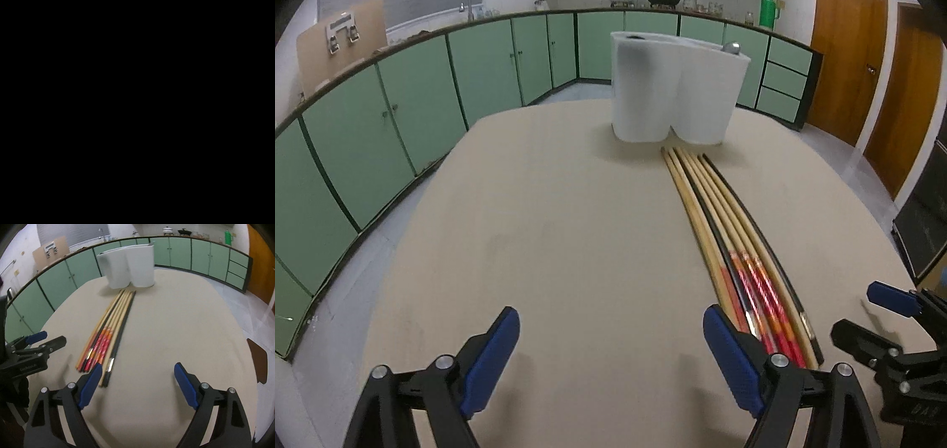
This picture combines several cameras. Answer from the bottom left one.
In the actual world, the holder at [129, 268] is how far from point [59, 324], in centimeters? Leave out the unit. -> 25.1
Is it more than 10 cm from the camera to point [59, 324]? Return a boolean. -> true
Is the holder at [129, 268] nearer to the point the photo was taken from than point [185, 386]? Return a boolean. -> false
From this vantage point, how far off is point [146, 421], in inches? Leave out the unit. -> 3.6
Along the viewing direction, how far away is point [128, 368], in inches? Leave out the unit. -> 5.5
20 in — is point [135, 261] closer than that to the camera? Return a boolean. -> true
